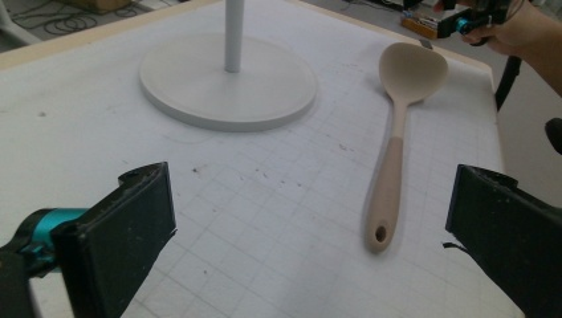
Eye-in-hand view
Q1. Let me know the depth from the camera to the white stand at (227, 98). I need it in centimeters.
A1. 30.5 cm

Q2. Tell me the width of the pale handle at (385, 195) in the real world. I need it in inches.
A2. 0.8 in

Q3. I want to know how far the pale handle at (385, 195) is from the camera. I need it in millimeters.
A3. 237 mm

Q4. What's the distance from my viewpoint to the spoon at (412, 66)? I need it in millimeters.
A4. 383 mm

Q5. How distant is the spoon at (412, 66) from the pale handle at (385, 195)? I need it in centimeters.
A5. 23.0 cm

